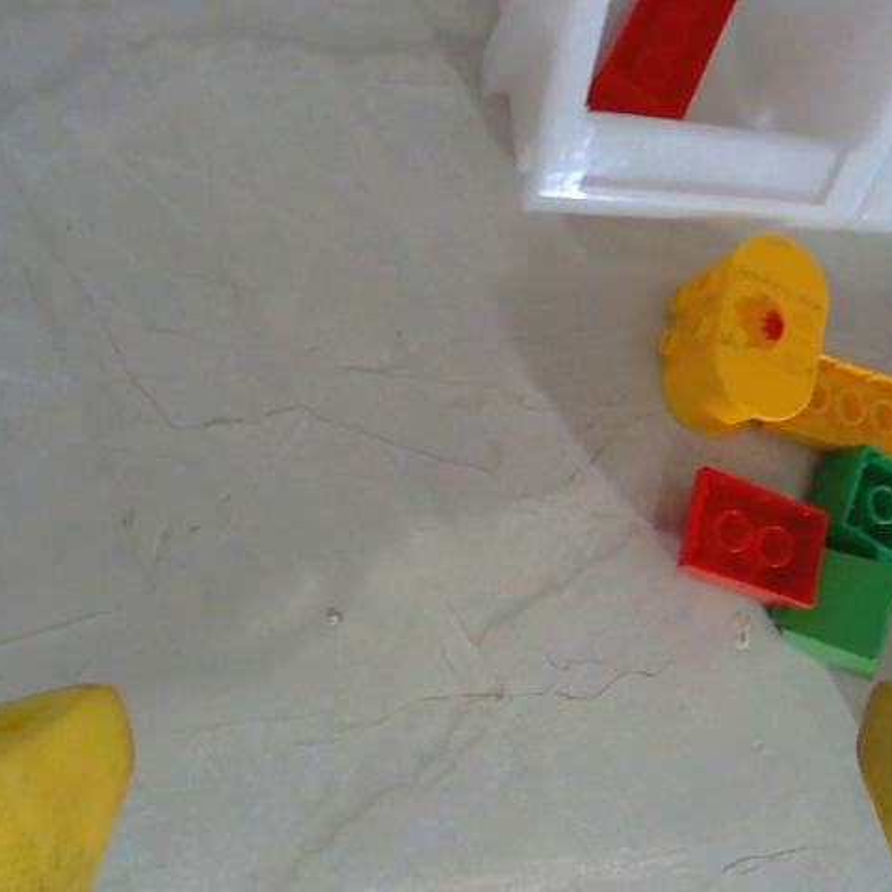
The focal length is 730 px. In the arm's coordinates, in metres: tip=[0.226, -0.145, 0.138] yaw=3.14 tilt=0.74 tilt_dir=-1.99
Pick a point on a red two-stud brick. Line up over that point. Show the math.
Red two-stud brick: pixel (751, 539)
Going straight down, the gripper lands at: (340, 660)
Offset right in the picture ~ 0.122 m
Offset up in the picture ~ 0.033 m
Picture right, in the arm's axes = (cos(yaw), sin(yaw)) = (cos(3.14), sin(3.14)) = (-1.000, 0.002)
Picture up, in the arm's axes = (-sin(yaw), cos(yaw)) = (-0.002, -1.000)
Move = offset right * picture right + offset up * picture up = 0.122 * (-1.000, 0.002) + 0.033 * (-0.002, -1.000) = (-0.122, -0.033) m
New position = tip + move = (0.226, -0.145) + (-0.122, -0.033) = (0.104, -0.178) m
Distance to move = sqrt((-0.122)**2 + (-0.033)**2) = 0.126 m
Lined up already (within 0.02 m)? 0.126 >= 0.02, so no
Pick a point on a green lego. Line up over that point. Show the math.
Green lego: pixel (889, 515)
Going straight down, the gripper lands at: (340, 660)
Offset right in the picture ~ 0.180 m
Offset up in the picture ~ 0.042 m
Picture right, in the arm's axes = (cos(yaw), sin(yaw)) = (cos(3.14), sin(3.14)) = (-1.000, 0.002)
Picture up, in the arm's axes = (-sin(yaw), cos(yaw)) = (-0.002, -1.000)
Move = offset right * picture right + offset up * picture up = 0.180 * (-1.000, 0.002) + 0.042 * (-0.002, -1.000) = (-0.180, -0.042) m
New position = tip + move = (0.226, -0.145) + (-0.180, -0.042) = (0.046, -0.187) m
Distance to move = sqrt((-0.180)**2 + (-0.042)**2) = 0.185 m
Lined up already (within 0.02 m)? 0.185 >= 0.02, so no
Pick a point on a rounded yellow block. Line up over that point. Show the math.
Rounded yellow block: pixel (740, 348)
Going straight down, the gripper lands at: (340, 660)
Offset right in the picture ~ 0.114 m
Offset up in the picture ~ 0.091 m
Picture right, in the arm's axes = (cos(yaw), sin(yaw)) = (cos(3.14), sin(3.14)) = (-1.000, 0.002)
Picture up, in the arm's axes = (-sin(yaw), cos(yaw)) = (-0.002, -1.000)
Move = offset right * picture right + offset up * picture up = 0.114 * (-1.000, 0.002) + 0.091 * (-0.002, -1.000) = (-0.114, -0.091) m
New position = tip + move = (0.226, -0.145) + (-0.114, -0.091) = (0.112, -0.236) m
Distance to move = sqrt((-0.114)**2 + (-0.091)**2) = 0.146 m
Lined up already (within 0.02 m)? 0.146 >= 0.02, so no
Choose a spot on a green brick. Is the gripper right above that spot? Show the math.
Green brick: pixel (842, 630)
Going straight down, the gripper lands at: (340, 660)
Offset right in the picture ~ 0.153 m
Offset up in the picture ~ 0.005 m
Picture right, in the arm's axes = (cos(yaw), sin(yaw)) = (cos(3.14), sin(3.14)) = (-1.000, 0.002)
Picture up, in the arm's axes = (-sin(yaw), cos(yaw)) = (-0.002, -1.000)
Move = offset right * picture right + offset up * picture up = 0.153 * (-1.000, 0.002) + 0.005 * (-0.002, -1.000) = (-0.153, -0.005) m
New position = tip + move = (0.226, -0.145) + (-0.153, -0.005) = (0.073, -0.150) m
Distance to move = sqrt((-0.153)**2 + (-0.005)**2) = 0.153 m
Lined up (within 0.02 m)? 0.153 >= 0.02, so no
